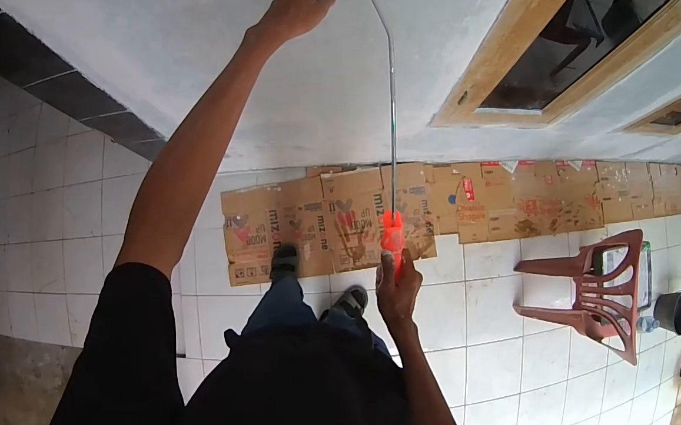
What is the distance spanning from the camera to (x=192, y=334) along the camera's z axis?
151.1 centimetres

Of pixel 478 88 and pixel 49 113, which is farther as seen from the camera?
pixel 49 113

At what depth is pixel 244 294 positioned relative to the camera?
151.8 cm

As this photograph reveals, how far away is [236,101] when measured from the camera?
1.176ft

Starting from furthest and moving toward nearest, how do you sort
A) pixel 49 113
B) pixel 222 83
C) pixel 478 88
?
pixel 49 113
pixel 478 88
pixel 222 83

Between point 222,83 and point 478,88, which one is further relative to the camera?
point 478,88

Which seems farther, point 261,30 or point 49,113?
point 49,113

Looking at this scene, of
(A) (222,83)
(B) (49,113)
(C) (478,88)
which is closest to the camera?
(A) (222,83)

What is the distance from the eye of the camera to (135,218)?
12.04 inches

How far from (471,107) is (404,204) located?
0.66m

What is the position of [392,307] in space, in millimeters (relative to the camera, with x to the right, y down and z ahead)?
(78, 141, 522)

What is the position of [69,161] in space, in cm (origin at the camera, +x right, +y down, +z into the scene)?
(-156.8, -29.6, 166.1)

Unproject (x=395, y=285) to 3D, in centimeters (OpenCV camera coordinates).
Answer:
(8.0, 10.6, 51.9)

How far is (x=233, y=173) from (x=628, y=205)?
2143 millimetres

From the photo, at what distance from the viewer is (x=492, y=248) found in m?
1.57

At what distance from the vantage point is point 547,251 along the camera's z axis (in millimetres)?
1550

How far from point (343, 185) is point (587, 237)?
1318 mm

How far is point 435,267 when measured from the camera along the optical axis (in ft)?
5.10

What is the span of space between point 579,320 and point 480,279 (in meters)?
0.52

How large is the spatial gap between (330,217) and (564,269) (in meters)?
1.02

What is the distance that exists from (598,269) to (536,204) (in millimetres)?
561

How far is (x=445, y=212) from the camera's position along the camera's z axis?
5.210ft

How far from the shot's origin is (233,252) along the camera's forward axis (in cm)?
154.0
